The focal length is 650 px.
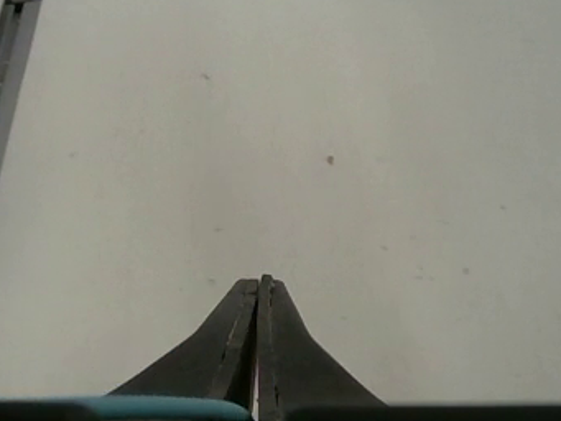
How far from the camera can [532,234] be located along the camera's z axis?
0.338 meters

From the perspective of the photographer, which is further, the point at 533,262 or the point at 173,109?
the point at 173,109

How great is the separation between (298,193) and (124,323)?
4.77 inches

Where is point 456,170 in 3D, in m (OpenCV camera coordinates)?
(0.101, -0.023, 0.371)

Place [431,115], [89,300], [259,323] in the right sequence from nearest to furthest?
[259,323] → [89,300] → [431,115]

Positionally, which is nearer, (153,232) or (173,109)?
(153,232)

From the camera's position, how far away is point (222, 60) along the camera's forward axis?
1.505ft

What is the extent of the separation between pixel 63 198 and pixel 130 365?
0.128 m

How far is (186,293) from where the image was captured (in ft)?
1.111

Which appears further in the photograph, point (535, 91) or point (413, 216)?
point (535, 91)

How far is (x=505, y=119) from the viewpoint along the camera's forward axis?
393mm

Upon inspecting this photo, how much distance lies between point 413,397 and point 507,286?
0.252 ft

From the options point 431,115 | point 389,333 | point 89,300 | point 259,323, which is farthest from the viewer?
point 431,115

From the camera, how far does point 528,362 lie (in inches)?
11.57

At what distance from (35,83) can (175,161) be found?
0.471 ft

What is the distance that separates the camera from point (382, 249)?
0.343 m

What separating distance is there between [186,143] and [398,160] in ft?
0.435

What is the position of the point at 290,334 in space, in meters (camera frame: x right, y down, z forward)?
(0.002, 0.021, 0.107)

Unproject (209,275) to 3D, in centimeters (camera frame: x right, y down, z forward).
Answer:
(-3.8, 3.5, 34.4)

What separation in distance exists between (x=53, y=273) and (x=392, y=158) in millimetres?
204

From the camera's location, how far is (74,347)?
1.066 feet

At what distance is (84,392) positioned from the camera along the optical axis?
0.308 metres

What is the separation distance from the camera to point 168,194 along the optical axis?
1.258 ft
